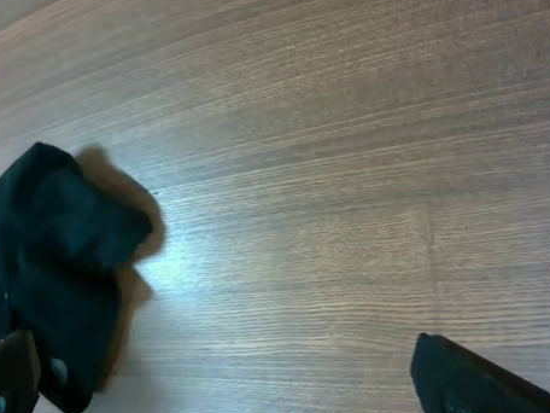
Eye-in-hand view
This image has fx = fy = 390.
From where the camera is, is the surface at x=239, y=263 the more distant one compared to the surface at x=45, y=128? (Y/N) N
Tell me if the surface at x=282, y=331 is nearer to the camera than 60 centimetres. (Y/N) Y
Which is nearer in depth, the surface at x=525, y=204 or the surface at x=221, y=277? The surface at x=525, y=204
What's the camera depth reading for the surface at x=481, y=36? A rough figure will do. 28 centimetres
